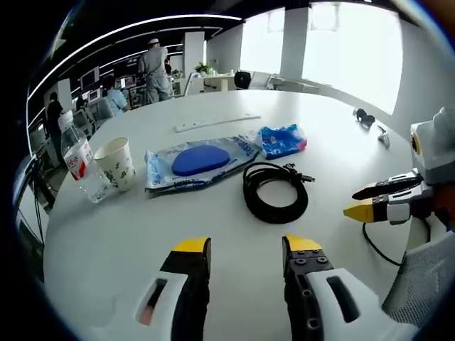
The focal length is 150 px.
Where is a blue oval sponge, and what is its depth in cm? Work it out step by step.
Pixel: (200, 163)
Endpoints: (171, 166), (227, 151)
Size in pixels = √((227 − 171)² + (166 − 151)²) = 58 px
True size ≈ 11.0 cm
Depth = focal length × true size / size in pixels = 150 × 11.0 / 58 = 28.4 cm
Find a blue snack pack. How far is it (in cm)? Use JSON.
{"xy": [283, 139], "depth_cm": 35.2}
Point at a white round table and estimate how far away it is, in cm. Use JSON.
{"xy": [213, 234], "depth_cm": 17.6}
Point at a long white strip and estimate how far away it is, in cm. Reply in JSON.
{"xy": [217, 121], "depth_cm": 46.1}
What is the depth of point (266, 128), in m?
0.32
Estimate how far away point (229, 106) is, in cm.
59.9
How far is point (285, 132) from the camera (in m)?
0.36
